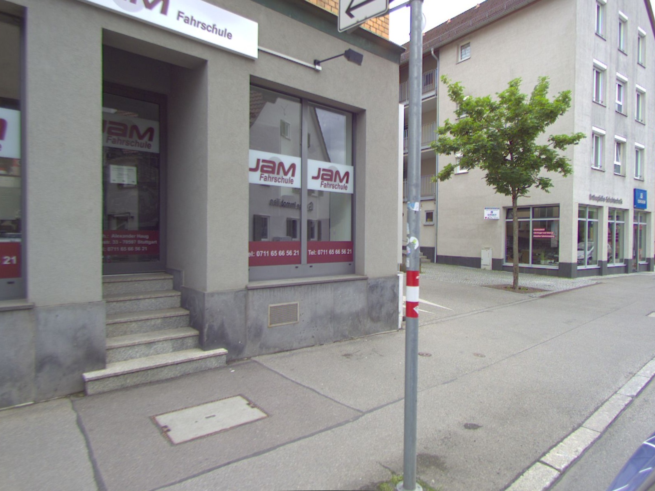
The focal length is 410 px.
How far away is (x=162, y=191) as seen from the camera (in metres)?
5.34

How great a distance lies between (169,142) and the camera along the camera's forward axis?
535cm

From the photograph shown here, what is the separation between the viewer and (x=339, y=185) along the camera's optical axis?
599 centimetres

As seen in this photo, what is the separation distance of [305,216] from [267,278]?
979mm

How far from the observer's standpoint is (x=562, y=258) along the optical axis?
16.0 m

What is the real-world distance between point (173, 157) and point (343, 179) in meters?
2.36

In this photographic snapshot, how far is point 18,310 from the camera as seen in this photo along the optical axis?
3.34 metres

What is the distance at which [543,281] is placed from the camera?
13.9 metres

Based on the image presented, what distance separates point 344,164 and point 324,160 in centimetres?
85

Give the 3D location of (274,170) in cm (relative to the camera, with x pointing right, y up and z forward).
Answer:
(-68, 92, 520)

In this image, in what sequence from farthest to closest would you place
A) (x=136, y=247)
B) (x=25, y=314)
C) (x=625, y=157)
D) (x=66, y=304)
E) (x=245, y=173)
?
(x=625, y=157)
(x=136, y=247)
(x=245, y=173)
(x=66, y=304)
(x=25, y=314)

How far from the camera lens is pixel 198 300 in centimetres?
457

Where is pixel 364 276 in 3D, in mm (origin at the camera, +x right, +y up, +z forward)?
(533, -433, 5941)

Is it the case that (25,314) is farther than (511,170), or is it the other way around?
(511,170)

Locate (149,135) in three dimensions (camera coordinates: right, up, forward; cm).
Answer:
(-229, 136, 523)

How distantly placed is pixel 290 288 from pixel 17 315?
8.87ft

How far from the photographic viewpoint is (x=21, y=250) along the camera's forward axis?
3.56m

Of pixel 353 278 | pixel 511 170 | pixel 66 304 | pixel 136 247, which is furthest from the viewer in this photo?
pixel 511 170

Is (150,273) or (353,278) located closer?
(150,273)

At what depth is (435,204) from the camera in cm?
2168

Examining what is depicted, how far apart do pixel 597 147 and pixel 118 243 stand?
18952mm

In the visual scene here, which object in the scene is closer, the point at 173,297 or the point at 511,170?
the point at 173,297

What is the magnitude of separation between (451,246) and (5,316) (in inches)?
770
